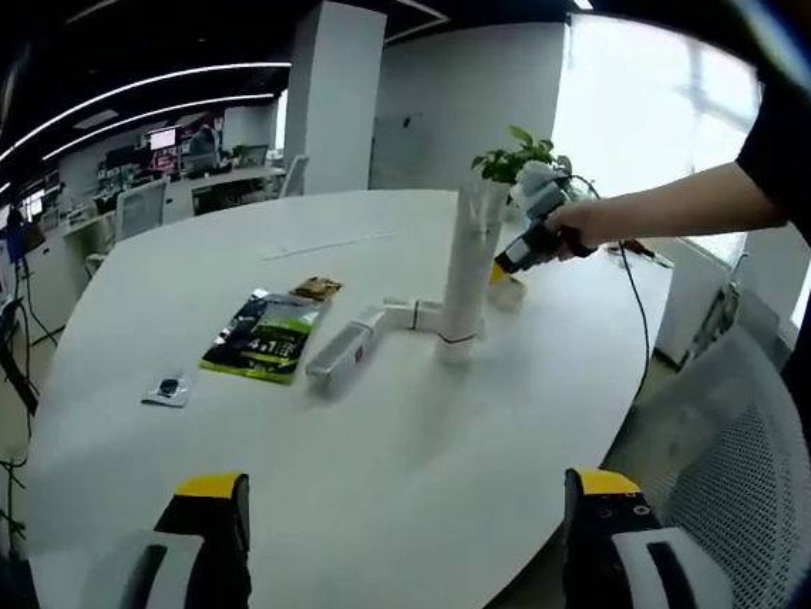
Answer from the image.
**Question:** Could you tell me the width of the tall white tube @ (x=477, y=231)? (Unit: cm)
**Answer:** 3.7 cm

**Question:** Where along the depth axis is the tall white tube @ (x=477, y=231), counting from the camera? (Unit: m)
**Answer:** 0.235 m

